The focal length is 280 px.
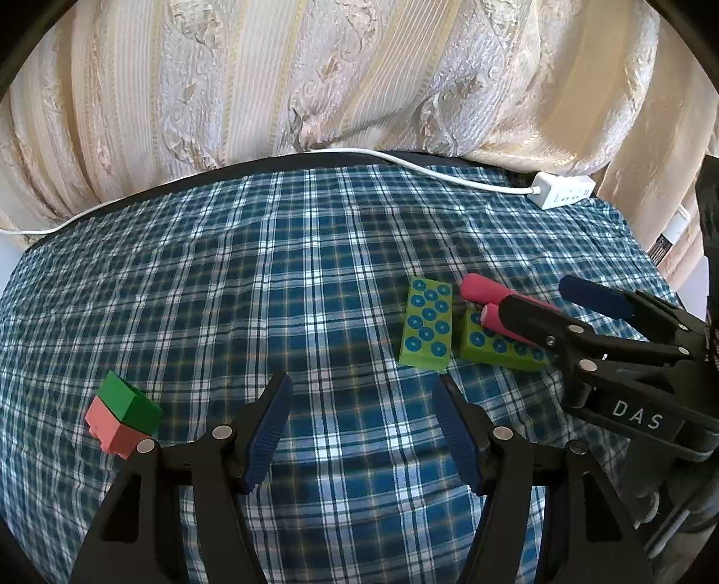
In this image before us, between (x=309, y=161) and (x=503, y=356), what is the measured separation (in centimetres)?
30.5

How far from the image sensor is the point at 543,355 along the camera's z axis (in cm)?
14.9

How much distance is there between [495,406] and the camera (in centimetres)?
14.3

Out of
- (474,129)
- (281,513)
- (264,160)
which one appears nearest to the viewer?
(281,513)

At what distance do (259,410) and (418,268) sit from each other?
6.38 inches

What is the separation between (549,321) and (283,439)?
144mm

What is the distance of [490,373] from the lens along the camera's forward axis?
0.16 meters

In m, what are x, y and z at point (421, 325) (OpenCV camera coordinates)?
(0.037, 0.020, 0.162)

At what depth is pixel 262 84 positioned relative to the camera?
23.8 cm

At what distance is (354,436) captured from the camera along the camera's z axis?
0.432 feet

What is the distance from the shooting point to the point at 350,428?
0.14m

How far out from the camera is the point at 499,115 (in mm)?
257

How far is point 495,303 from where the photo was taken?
15.9 cm

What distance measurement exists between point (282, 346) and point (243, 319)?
3.5 cm

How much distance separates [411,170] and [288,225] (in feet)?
0.59

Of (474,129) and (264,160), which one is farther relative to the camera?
(264,160)

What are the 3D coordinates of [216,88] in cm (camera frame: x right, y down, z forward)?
(-16.6, -24.1, 22.7)

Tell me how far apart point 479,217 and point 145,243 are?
35.2cm

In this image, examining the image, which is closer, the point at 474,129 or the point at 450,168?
the point at 474,129

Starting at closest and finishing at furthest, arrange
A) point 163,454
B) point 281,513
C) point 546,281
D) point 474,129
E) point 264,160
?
point 163,454
point 281,513
point 546,281
point 474,129
point 264,160

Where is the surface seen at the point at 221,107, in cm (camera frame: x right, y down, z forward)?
(-16.7, -22.6, 25.1)

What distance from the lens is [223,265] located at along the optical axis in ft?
0.68

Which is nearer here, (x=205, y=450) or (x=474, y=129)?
(x=205, y=450)
